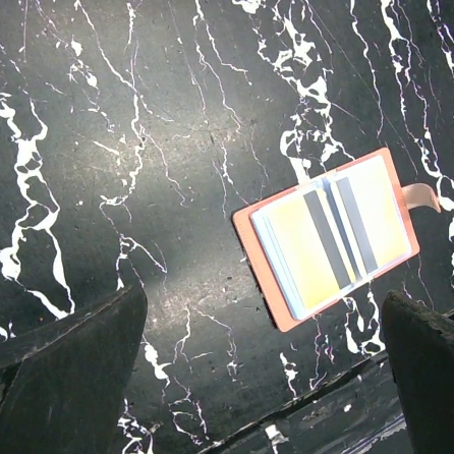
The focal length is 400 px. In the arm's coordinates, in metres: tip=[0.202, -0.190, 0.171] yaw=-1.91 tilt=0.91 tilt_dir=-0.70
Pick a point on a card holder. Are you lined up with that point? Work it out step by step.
Card holder: at (245, 237)
Going straight down, the gripper lands at: (177, 264)
Offset right in the image ≈ 0.052 m
Offset up in the image ≈ 0.020 m
Image right, in the arm's axes = (cos(yaw), sin(yaw)) = (cos(-1.91), sin(-1.91)) = (-0.333, -0.943)
Image up, in the arm's axes = (-sin(yaw), cos(yaw)) = (0.943, -0.333)
Move = offset right × image right + offset up × image up = 0.052 × (-0.333, -0.943) + 0.020 × (0.943, -0.333) = (0.002, -0.056) m
Goal = tip + move = (0.202, -0.190) + (0.002, -0.056) = (0.204, -0.246) m
Length of the move = √(0.002² + (-0.056)²) = 0.056 m
Lined up (within 0.02 m)? 0.056 ≥ 0.02, so no
